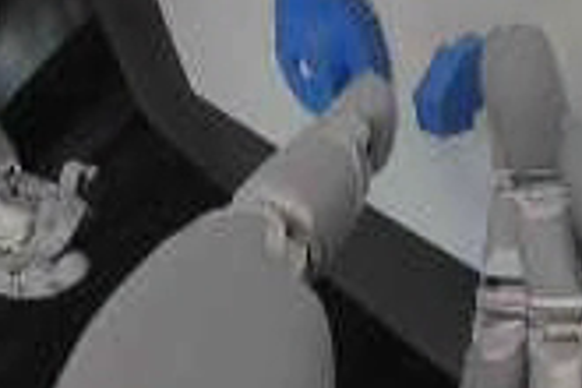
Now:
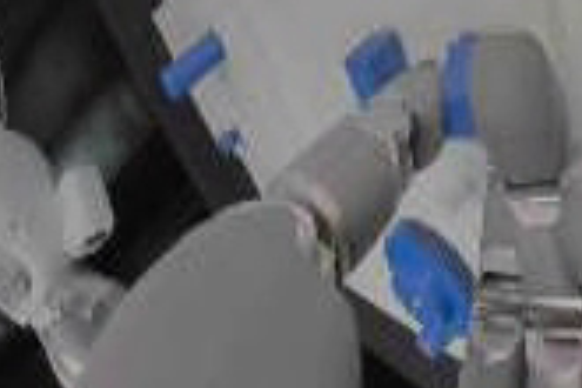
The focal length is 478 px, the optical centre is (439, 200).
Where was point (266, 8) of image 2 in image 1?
out of view
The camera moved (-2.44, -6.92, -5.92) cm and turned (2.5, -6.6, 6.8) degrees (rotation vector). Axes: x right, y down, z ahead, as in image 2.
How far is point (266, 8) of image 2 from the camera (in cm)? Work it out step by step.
In image 1: out of view, so can't triangulate
Depth ≈ 22.1 cm
